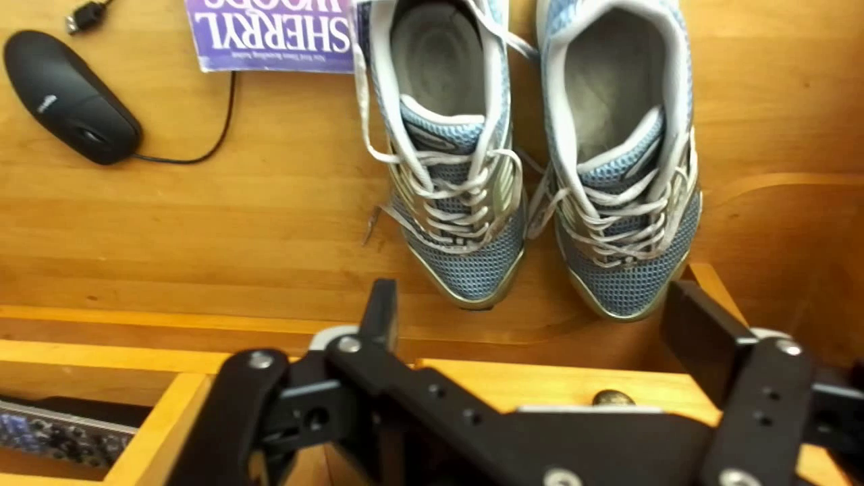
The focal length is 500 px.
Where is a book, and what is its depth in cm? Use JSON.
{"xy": [270, 34], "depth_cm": 31.8}
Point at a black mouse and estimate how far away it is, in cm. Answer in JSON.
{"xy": [71, 98], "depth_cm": 37.0}
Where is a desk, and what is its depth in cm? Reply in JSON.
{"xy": [236, 230], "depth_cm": 45.6}
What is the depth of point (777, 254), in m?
0.397
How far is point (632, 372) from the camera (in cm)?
29.3
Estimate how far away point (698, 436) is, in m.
0.089
